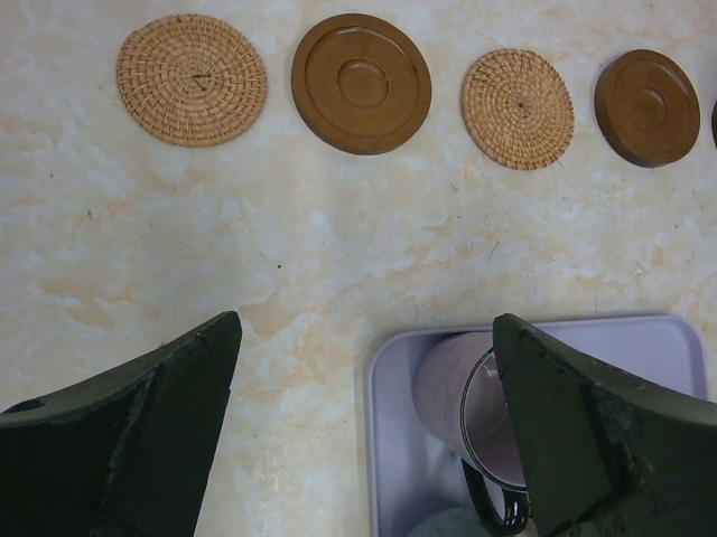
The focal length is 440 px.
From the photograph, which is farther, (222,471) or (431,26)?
(431,26)

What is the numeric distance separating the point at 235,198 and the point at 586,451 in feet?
0.902

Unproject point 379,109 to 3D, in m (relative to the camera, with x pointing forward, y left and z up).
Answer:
(0.334, -0.011, 0.123)

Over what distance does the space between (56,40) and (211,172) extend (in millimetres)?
131

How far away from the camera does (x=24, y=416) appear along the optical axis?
0.066 meters

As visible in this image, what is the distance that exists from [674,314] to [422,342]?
0.786 ft

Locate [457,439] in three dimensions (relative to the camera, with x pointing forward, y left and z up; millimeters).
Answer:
(247, -53, -96)

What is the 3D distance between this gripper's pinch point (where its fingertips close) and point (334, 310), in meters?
0.171

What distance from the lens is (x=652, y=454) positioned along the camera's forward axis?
0.216 feet

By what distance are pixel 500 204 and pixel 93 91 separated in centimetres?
31.0

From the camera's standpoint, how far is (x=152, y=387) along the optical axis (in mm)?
91

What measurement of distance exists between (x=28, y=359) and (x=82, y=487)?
0.260 meters

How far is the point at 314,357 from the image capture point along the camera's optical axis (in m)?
0.312

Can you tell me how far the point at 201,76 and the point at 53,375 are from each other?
22.1 centimetres

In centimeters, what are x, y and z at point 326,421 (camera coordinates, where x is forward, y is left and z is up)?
(31.0, 2.7, -10.8)

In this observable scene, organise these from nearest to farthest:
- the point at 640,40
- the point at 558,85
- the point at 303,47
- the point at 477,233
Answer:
1. the point at 303,47
2. the point at 477,233
3. the point at 558,85
4. the point at 640,40

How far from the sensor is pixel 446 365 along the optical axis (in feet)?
0.921

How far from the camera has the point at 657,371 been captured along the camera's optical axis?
0.379 metres

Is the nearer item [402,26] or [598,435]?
[598,435]

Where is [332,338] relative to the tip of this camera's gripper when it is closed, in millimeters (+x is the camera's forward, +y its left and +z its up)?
(167, 24, -31)

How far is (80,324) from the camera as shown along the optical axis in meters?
0.278

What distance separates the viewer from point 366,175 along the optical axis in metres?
0.335

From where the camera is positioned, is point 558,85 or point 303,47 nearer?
point 303,47

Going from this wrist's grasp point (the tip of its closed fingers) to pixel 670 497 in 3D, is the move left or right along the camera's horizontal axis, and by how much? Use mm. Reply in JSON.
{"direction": "right", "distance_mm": 44}

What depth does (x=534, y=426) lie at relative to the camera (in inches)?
4.42

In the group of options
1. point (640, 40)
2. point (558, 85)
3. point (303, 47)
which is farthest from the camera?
point (640, 40)

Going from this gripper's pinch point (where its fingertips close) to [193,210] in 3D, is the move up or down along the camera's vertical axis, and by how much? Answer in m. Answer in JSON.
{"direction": "up", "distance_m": 0.060}
